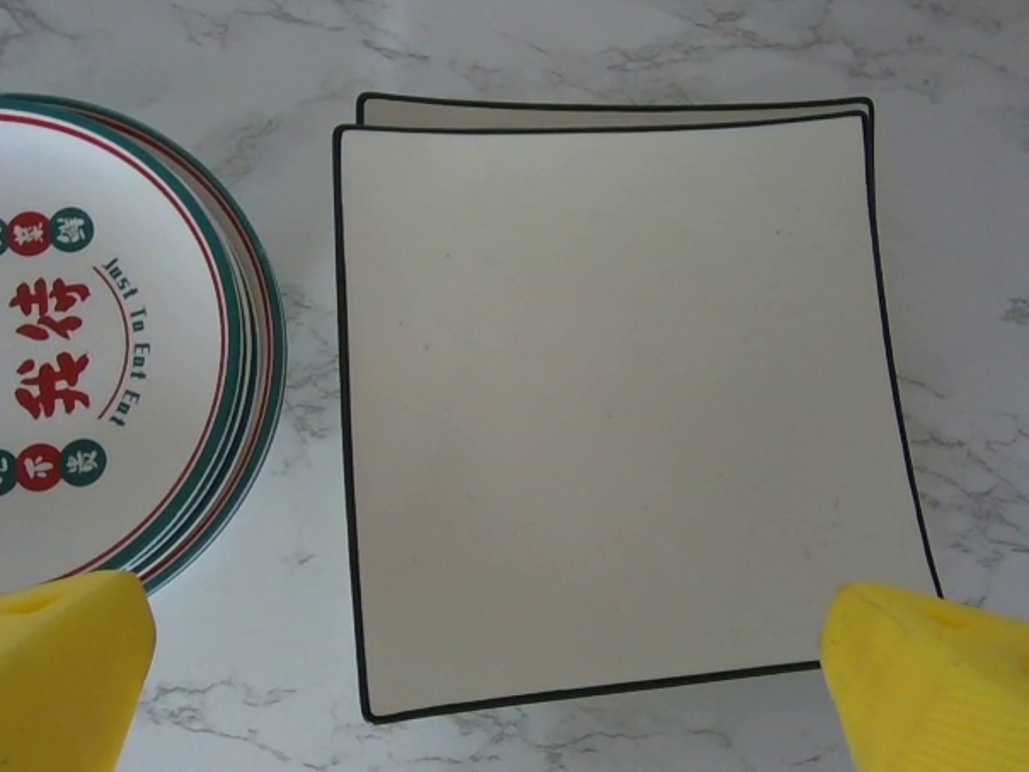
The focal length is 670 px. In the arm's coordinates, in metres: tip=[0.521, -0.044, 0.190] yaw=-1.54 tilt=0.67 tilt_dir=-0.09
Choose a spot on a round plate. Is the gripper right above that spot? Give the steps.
Round plate: at (92, 316)
Where the gripper would land: (449, 551)
Gap right in the image ≈ -0.131 m
Gap up in the image ≈ 0.081 m
Image right, in the arm's axes = (cos(yaw), sin(yaw)) = (cos(-1.54), sin(-1.54)) = (0.031, -1.000)
Image up, in the arm's axes = (-sin(yaw), cos(yaw)) = (1.000, 0.031)
Move = gap right * image right + gap up * image up = -0.131 * (0.031, -1.000) + 0.081 * (1.000, 0.031) = (0.077, 0.134) m
New position = tip + move = (0.521, -0.044) + (0.077, 0.134) = (0.598, 0.090) m
Length of the move = sqrt(0.077^2 + 0.134^2) = 0.155 m
Lined up (within 0.02 m)? 0.155 >= 0.02, so no
